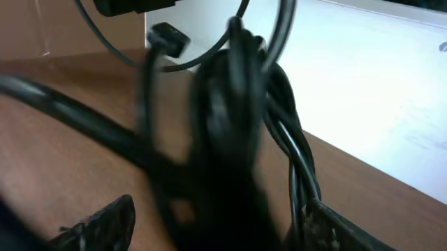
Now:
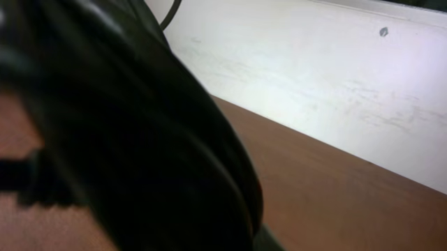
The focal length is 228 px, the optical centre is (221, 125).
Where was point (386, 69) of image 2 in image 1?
[443, 87]
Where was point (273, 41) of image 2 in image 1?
[315, 50]
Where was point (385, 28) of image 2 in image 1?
[446, 43]
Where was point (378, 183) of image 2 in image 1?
[421, 212]
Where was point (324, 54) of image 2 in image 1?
[370, 66]
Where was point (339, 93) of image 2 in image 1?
[384, 109]
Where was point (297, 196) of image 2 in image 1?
hidden
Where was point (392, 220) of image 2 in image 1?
out of view
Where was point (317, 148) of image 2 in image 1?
[353, 165]
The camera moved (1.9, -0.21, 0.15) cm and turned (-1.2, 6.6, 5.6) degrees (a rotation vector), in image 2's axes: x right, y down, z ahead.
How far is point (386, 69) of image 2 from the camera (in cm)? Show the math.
In image 1: (443, 87)
Lens distortion: small
Without the rotation = (443, 87) rotated by (1.2, -6.6, -5.6) degrees = (393, 68)
Parallax in x = 393 - 386 = 7 px, too small to triangulate
Estimated depth ≈ 55.5 cm
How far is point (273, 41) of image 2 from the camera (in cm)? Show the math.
In image 1: (315, 50)
Lens distortion: small
Without the rotation = (315, 50) rotated by (1.2, -6.6, -5.6) degrees = (279, 40)
Parallax in x = 279 - 273 = 6 px, too small to triangulate
Estimated depth ≈ 66.2 cm
